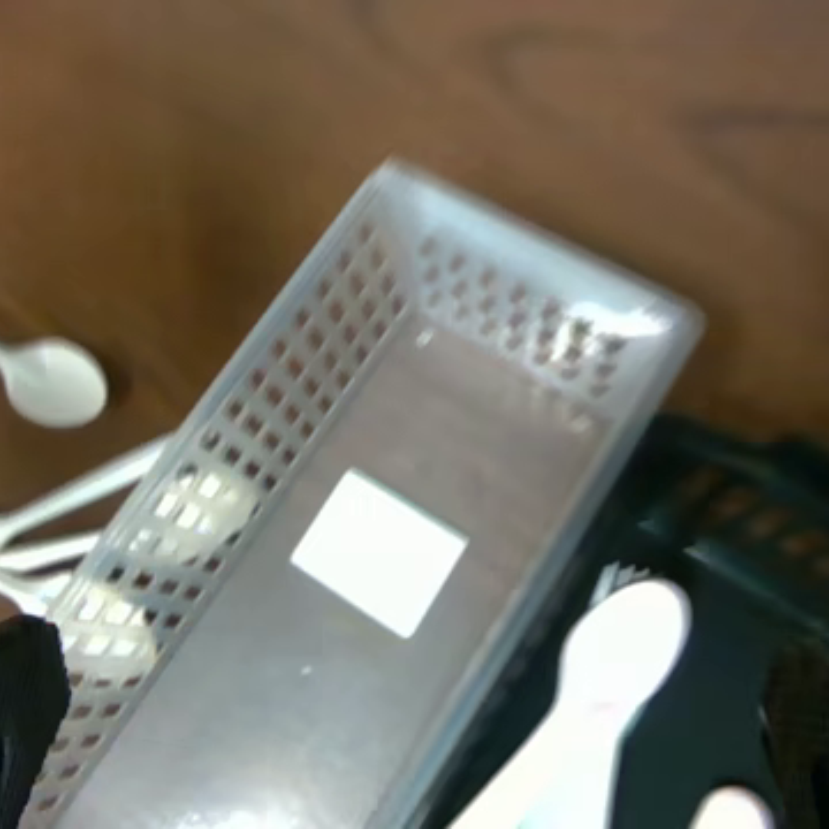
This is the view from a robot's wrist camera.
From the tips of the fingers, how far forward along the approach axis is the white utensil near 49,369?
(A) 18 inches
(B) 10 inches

(B)

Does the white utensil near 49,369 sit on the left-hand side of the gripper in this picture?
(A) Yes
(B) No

(A)

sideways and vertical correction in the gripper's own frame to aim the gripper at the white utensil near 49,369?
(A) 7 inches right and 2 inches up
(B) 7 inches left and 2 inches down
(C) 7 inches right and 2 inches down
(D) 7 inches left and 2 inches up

(B)

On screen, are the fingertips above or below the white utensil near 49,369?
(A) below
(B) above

(A)

